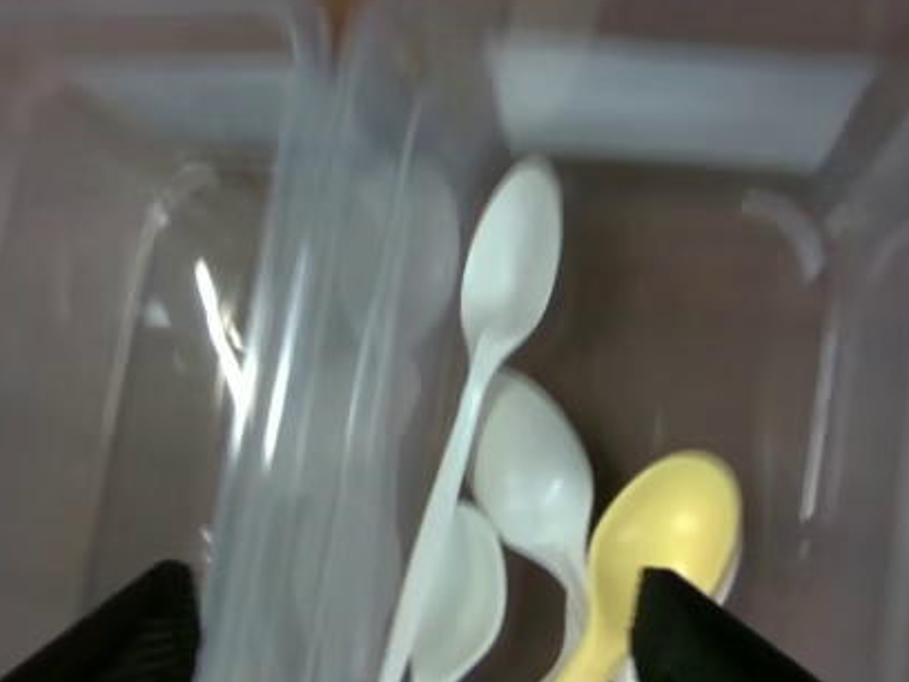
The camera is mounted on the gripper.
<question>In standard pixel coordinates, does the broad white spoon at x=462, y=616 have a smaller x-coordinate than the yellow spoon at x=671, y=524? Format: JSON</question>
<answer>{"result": "yes"}</answer>
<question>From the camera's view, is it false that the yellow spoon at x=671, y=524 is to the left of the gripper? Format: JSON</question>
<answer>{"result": "yes"}</answer>
